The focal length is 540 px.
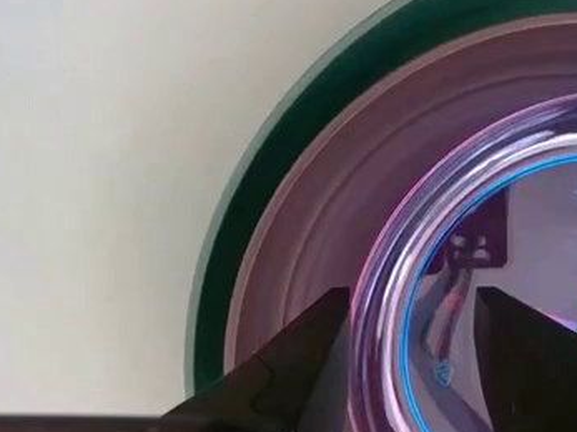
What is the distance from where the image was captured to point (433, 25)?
0.425 ft

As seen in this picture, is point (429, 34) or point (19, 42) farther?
point (19, 42)

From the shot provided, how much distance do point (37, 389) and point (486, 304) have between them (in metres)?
0.155

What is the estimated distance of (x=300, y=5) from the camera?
0.162m

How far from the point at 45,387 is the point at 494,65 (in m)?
0.170

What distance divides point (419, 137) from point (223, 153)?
0.063m

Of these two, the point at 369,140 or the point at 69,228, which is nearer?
the point at 369,140

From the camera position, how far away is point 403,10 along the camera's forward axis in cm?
12.8

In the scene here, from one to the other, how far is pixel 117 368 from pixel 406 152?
0.118 m

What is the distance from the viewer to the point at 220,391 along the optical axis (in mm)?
65

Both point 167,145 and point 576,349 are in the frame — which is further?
point 167,145

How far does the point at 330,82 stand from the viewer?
0.439 ft

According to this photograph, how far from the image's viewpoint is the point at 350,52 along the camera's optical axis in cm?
13.1

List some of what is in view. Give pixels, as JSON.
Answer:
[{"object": "pink plate", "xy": [321, 195]}, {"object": "large dark green plate", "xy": [240, 226]}]

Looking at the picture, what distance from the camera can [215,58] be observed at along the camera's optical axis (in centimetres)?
16.5

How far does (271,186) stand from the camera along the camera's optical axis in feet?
0.462

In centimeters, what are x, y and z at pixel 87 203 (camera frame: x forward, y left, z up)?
(17.5, 6.1, 0.4)

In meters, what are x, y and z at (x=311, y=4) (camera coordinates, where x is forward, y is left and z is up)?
(0.161, -0.007, 0.063)
